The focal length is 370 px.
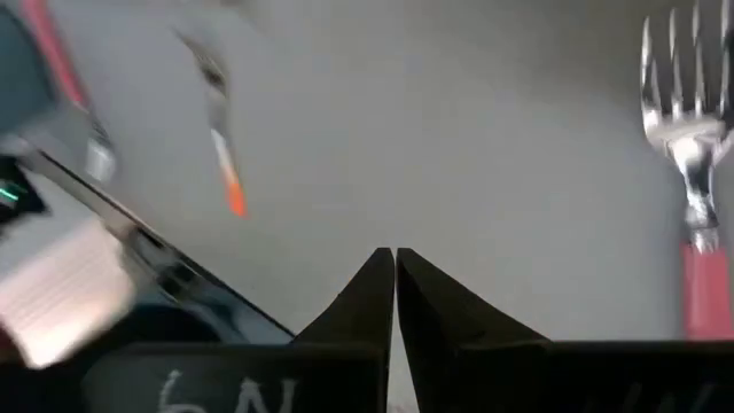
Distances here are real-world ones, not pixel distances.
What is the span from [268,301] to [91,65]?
30.0 centimetres

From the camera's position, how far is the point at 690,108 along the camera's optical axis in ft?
0.414

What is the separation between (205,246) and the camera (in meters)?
0.449

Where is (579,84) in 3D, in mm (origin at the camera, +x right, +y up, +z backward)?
(81, 44, -140)

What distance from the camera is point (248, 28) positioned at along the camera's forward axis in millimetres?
206

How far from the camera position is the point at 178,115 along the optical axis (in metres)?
0.299

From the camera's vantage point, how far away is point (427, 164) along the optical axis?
200 millimetres

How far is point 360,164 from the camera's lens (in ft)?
0.745

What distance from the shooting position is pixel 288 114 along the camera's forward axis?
0.762ft

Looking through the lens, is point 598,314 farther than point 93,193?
No

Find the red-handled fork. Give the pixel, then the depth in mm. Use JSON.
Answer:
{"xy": [694, 172], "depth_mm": 138}

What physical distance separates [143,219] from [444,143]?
477mm

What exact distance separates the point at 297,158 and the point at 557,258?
17.0 centimetres

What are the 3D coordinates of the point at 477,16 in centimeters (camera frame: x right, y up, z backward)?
(4.4, 7.2, -14.4)

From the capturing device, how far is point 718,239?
0.147 metres

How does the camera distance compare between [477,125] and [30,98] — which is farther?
[30,98]

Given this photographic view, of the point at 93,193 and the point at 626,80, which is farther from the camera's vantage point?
the point at 93,193

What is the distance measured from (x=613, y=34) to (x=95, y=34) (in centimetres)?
34.3
